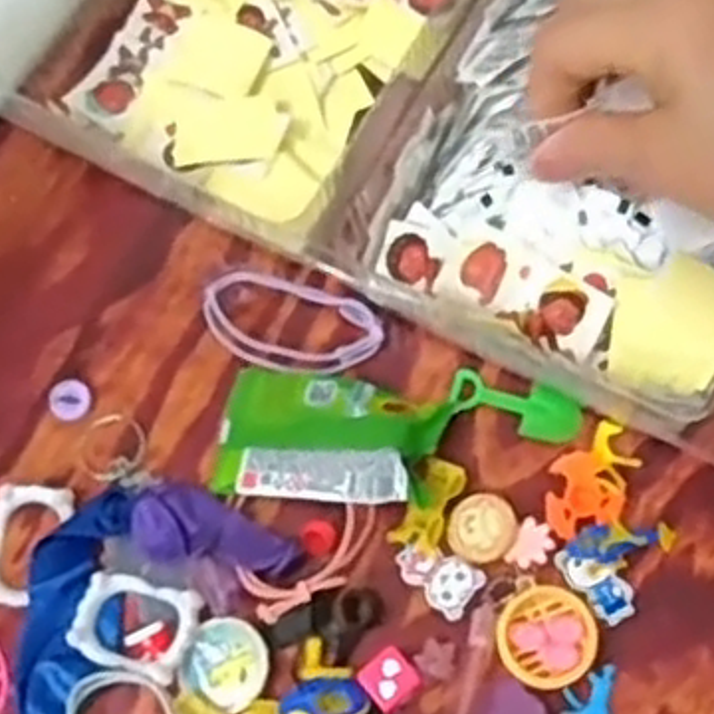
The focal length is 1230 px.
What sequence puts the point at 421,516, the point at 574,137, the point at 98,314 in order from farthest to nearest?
the point at 98,314 > the point at 421,516 > the point at 574,137

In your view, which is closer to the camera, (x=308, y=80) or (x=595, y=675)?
(x=595, y=675)

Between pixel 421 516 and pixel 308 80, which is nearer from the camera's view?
pixel 421 516

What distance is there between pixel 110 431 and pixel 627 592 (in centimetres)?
19.6

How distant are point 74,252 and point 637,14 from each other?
0.24 metres

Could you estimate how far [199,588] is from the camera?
1.427 feet

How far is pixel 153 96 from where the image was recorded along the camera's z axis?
0.50 m

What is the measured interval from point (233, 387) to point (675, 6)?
212mm

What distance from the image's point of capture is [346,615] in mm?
427

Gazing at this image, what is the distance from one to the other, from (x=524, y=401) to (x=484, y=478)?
0.03 m

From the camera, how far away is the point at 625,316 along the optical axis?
0.41 metres

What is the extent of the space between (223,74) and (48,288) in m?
0.11

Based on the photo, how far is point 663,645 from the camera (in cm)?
41.6

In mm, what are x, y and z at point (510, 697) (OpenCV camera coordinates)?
(52, 113, 413)

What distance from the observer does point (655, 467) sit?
435 mm

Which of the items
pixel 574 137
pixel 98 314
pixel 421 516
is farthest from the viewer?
pixel 98 314

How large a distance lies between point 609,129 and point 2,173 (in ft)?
0.84

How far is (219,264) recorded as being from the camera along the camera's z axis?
48.1 centimetres

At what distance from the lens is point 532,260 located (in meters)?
0.42

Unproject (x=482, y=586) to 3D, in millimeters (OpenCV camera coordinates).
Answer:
(44, 79, 427)

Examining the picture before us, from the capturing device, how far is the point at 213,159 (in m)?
0.48

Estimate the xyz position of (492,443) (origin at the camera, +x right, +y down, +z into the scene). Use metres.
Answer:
(0.050, 0.031, 0.446)

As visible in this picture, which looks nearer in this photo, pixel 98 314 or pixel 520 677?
pixel 520 677
